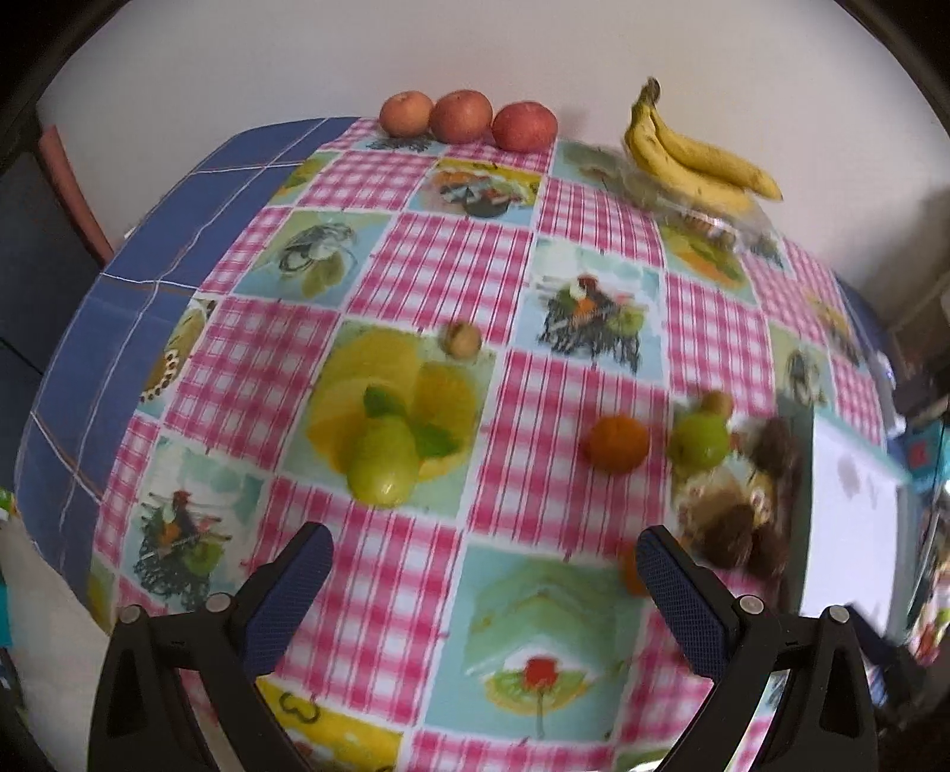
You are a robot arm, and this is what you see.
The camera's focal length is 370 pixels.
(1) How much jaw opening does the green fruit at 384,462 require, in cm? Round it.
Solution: About 3 centimeters, judging by the image.
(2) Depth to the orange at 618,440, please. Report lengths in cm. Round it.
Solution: Somewhere near 19 centimeters.
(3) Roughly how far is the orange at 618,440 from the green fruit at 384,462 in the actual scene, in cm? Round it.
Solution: Close to 13 centimeters.
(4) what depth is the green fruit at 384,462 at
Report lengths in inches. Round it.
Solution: The camera is 7 inches from the green fruit at 384,462.
